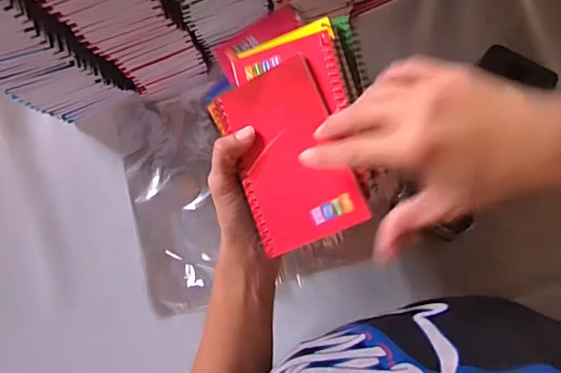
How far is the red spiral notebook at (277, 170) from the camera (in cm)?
35.1
